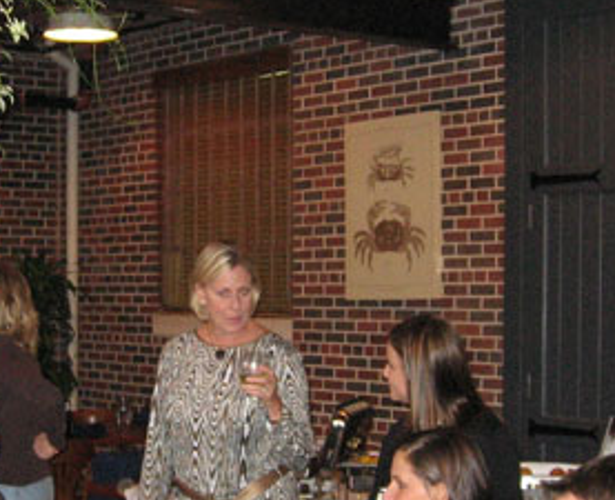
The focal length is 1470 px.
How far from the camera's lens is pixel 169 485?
4506 mm

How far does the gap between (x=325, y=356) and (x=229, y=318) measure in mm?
4944

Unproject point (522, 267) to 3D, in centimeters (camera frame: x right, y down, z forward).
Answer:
(117, 10, 801)

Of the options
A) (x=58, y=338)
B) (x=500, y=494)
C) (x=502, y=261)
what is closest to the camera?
(x=500, y=494)

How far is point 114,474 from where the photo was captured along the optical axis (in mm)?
8722

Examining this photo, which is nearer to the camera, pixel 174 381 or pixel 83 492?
pixel 174 381

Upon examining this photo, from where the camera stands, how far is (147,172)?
437 inches

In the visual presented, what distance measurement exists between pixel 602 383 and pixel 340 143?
2508mm

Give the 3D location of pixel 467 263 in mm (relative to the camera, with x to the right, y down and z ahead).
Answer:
(898, 76, 8307)

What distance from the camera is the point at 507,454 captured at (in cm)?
399

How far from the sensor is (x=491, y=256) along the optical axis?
26.8 ft

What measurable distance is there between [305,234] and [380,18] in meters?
1.85

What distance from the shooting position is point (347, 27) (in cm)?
803

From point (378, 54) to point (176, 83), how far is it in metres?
2.30

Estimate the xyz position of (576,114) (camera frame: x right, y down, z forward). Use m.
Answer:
(1.40, -0.70, 7.75)

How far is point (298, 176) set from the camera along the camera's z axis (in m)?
9.60

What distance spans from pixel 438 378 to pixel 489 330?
4093mm

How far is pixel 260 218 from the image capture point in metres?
10.0

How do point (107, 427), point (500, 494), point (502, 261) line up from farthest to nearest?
point (107, 427) > point (502, 261) > point (500, 494)

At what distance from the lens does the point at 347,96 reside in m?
9.20

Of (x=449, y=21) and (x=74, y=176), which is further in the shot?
(x=74, y=176)

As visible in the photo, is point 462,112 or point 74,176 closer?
point 462,112

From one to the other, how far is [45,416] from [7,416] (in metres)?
0.14
